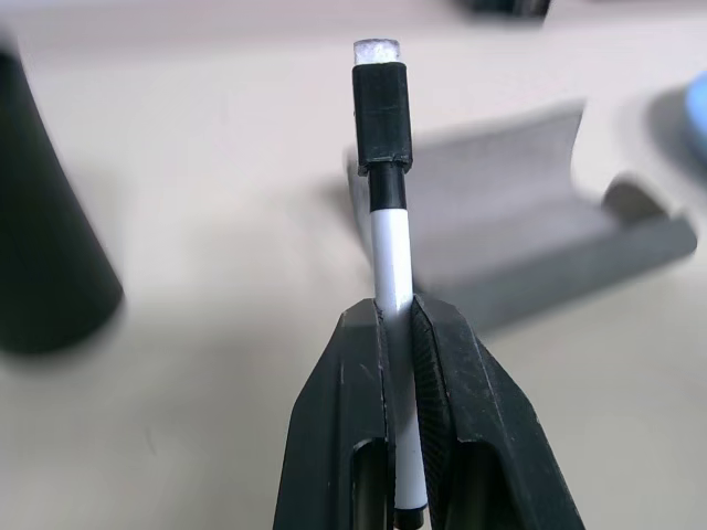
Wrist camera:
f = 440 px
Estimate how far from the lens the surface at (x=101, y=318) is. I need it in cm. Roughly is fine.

approximately 20 centimetres

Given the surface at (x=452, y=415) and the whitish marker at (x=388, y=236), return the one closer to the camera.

the surface at (x=452, y=415)

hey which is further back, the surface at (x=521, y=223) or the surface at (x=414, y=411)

the surface at (x=521, y=223)

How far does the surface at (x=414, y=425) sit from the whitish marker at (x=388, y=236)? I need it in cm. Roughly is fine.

approximately 4 centimetres

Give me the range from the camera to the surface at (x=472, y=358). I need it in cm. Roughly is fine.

approximately 7 centimetres

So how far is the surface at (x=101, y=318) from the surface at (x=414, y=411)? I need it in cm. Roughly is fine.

approximately 17 centimetres

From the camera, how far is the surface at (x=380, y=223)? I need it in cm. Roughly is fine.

approximately 10 centimetres

